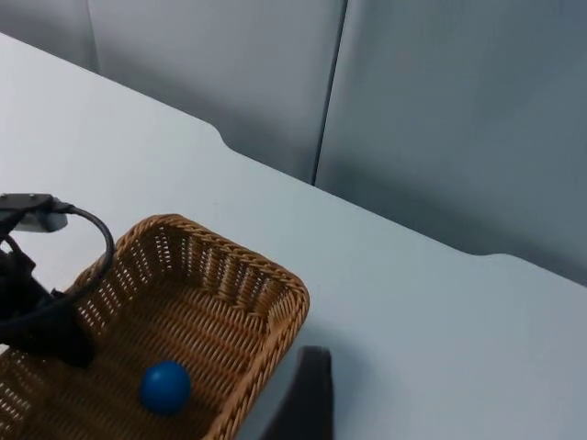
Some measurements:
<question>From where this photo was taken, how far away is the grey partition wall seen at (440, 110)? Reply in plain English.</question>
<answer>Depth: 0.639 m.</answer>
<question>From where this photo was taken, how far away is the spot at pixel (251, 242)? Reply in plain English.</question>
<answer>Depth: 0.659 m.</answer>
<question>From where this photo was taken, how far away is the spot at pixel (66, 386)? Reply in plain English.</question>
<answer>Depth: 0.508 m.</answer>
<question>From where this photo was taken, how far away is the spot at pixel (393, 296)? Reply in plain English.</question>
<answer>Depth: 0.631 m.</answer>
<question>From where this photo was taken, how far away is the spot at pixel (472, 382)? Reply in plain English.</question>
<answer>Depth: 0.569 m.</answer>
<question>From where this photo was taken, how far away is the spot at pixel (164, 152)? Reply in plain English.</question>
<answer>Depth: 0.749 m.</answer>
